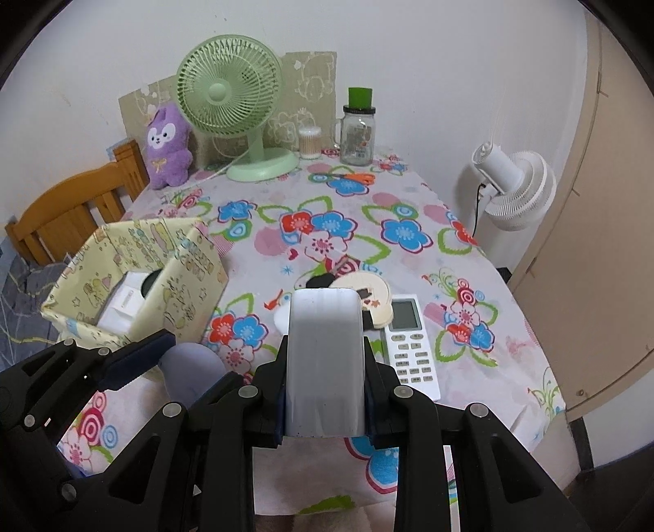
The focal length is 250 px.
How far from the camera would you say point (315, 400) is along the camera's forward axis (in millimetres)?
76

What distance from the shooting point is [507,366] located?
217mm

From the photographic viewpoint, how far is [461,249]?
0.346 m

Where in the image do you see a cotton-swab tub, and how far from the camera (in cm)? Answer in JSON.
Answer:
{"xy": [309, 143], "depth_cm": 54.2}

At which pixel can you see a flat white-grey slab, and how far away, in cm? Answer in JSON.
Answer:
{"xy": [324, 360], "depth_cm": 8.4}

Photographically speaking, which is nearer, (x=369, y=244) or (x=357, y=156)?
(x=369, y=244)

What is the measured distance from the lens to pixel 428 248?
1.133ft

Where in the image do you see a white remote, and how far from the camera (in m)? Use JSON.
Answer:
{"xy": [410, 343], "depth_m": 0.225}

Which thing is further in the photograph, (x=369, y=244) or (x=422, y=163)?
(x=422, y=163)

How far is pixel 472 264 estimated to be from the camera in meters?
0.324

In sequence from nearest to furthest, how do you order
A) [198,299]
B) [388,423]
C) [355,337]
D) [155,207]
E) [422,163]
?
[388,423] < [355,337] < [198,299] < [155,207] < [422,163]

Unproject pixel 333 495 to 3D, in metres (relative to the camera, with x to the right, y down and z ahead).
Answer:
(0.007, 0.175, 0.150)

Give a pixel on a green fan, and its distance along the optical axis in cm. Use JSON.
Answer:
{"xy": [237, 106], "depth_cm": 34.3}

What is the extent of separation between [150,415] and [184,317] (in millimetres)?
116

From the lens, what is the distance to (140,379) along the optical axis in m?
0.209

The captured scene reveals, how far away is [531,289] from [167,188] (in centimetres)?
160.7

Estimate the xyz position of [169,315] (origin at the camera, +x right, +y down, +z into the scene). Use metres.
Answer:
(-0.134, 0.030, 0.186)

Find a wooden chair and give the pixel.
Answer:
[69, 212]

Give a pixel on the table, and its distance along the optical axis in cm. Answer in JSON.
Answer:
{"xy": [287, 245], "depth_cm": 34.5}

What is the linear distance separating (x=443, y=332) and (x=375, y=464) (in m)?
0.156

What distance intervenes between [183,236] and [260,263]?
11.1 centimetres

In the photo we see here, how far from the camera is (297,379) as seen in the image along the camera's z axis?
8.1 cm

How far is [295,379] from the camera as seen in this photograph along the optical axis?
0.265 ft
